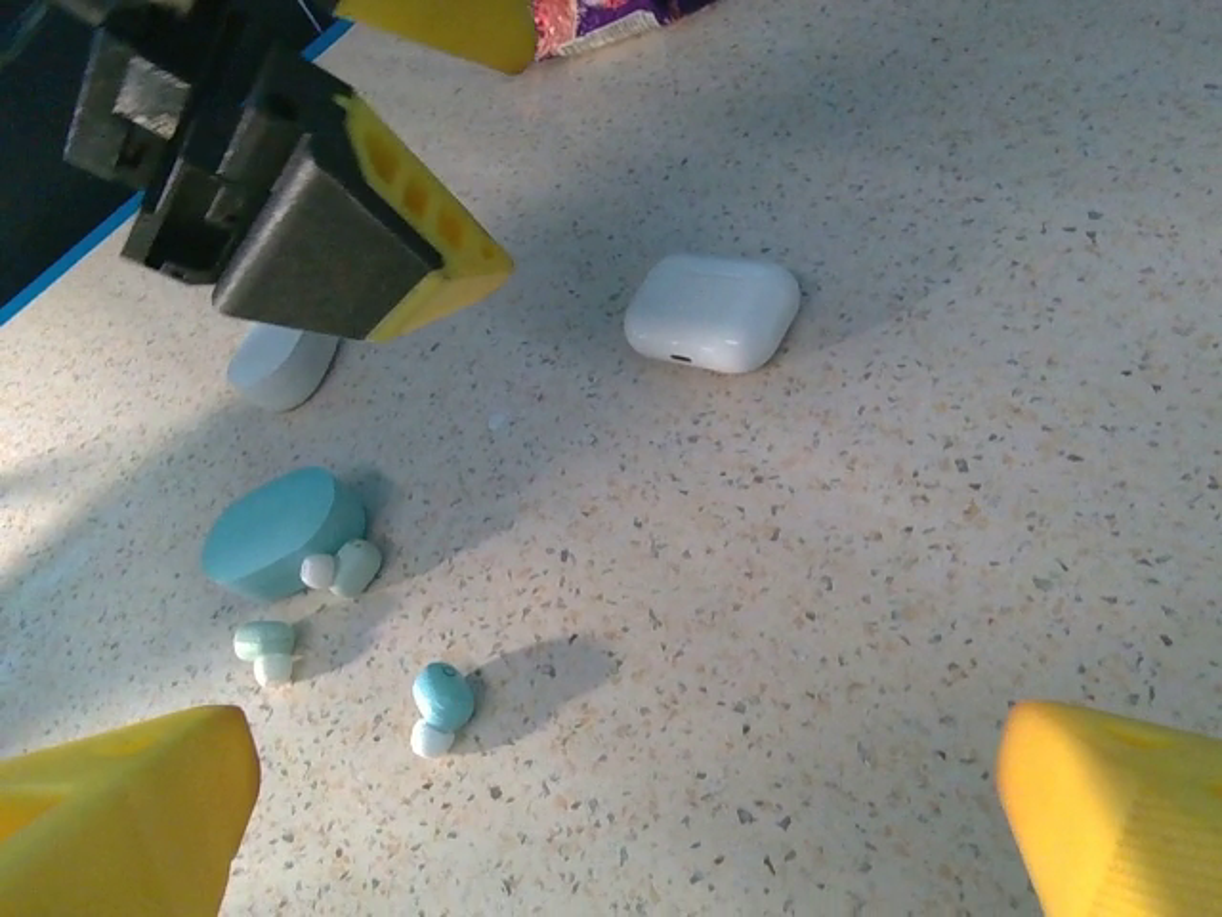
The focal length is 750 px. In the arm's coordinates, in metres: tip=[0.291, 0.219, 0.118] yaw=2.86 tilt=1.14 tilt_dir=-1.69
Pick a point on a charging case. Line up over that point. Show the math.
Charging case: pixel (711, 314)
Spot straight below the gripper: (778, 876)
Error right in the image ≈ 0.003 m
Error up in the image ≈ 0.167 m
Image right, in the arm's axes = (cos(yaw), sin(yaw)) = (cos(2.86), sin(2.86)) = (-0.961, 0.278)
Image up, in the arm's axes = (-sin(yaw), cos(yaw)) = (-0.278, -0.961)
Move = error right × image right + error up × image up = 0.003 × (-0.961, 0.278) + 0.167 × (-0.278, -0.961) = (-0.049, -0.160) m
New position = tip + move = (0.291, 0.219) + (-0.049, -0.160) = (0.242, 0.059) m
Length of the move = √((-0.049)² + (-0.160)²) = 0.167 m
Lined up already (within 0.02 m)? 0.167 ≥ 0.02, so no
